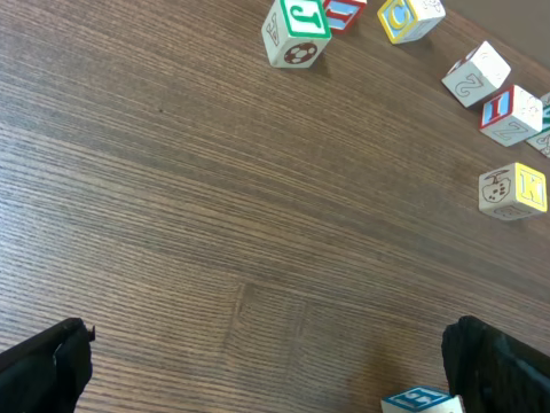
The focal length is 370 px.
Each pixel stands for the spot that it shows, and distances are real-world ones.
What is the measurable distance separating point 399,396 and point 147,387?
5.38 inches

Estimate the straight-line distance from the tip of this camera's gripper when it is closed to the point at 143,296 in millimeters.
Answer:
105

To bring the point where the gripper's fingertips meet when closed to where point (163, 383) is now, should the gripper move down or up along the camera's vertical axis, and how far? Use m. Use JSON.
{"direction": "down", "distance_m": 0.049}

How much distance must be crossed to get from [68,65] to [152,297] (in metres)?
0.130

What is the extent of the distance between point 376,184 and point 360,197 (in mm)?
18

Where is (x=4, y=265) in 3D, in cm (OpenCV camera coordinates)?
(-12.0, 2.6, 16.2)

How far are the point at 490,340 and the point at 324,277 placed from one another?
13.7cm

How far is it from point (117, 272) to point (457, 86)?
277 mm

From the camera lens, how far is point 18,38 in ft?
0.623

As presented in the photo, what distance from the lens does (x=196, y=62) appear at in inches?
8.80

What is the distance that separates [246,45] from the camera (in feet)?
0.787

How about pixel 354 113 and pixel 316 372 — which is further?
pixel 354 113

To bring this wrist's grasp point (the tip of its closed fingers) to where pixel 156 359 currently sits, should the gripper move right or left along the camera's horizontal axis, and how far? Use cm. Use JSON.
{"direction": "left", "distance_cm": 5.4}

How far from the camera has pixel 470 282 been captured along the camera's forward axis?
0.255 m

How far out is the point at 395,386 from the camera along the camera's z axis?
215 mm

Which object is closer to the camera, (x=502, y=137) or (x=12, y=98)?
(x=12, y=98)

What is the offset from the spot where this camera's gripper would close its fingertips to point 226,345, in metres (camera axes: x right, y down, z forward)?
(-0.023, 0.036, 0.092)

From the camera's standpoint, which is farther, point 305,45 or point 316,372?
point 305,45

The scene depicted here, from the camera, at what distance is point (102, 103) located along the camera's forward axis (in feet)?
0.645

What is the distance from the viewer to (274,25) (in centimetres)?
22.9

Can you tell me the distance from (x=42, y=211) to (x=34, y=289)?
3.6 cm

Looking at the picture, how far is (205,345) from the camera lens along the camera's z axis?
18.3 cm

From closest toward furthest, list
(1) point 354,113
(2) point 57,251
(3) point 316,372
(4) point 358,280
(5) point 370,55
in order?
1. (2) point 57,251
2. (3) point 316,372
3. (4) point 358,280
4. (1) point 354,113
5. (5) point 370,55

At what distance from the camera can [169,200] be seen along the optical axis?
0.196m

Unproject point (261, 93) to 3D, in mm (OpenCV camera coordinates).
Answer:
(-8, -71, 234)

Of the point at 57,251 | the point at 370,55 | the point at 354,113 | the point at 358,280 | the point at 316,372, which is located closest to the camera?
the point at 57,251

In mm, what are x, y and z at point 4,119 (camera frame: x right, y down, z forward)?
(-131, -42, 177)
